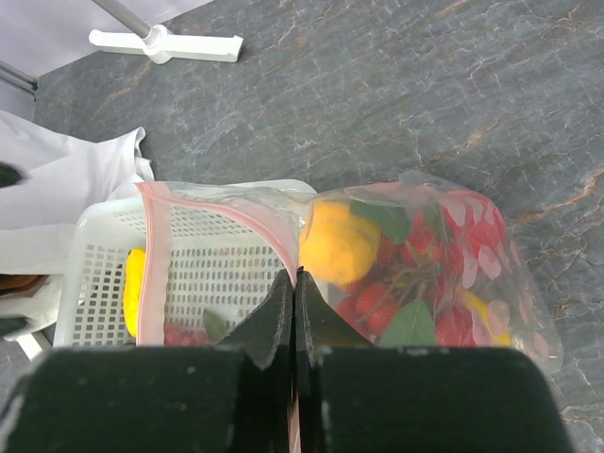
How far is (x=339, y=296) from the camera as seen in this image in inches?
10.29

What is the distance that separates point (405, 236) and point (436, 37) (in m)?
0.296

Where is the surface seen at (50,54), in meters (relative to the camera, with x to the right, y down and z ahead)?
(-0.522, -0.362, 0.762)

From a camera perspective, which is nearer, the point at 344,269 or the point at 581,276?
the point at 344,269

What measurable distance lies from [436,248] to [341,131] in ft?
0.778

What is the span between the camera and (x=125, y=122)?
0.646 meters

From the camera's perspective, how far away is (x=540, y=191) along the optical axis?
359 millimetres

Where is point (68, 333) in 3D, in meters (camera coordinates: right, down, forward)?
(-0.289, 0.132, 0.454)

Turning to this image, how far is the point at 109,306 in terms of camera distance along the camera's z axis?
1.628 ft

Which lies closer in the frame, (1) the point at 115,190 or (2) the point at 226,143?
(2) the point at 226,143

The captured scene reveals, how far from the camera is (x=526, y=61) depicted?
38.9 centimetres

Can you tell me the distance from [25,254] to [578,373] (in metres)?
0.640

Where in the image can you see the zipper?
(222,210)

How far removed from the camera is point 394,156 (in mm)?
429

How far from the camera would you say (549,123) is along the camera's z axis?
36.7 centimetres

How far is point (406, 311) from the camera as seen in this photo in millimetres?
249

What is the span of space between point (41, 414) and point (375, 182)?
16.52 inches
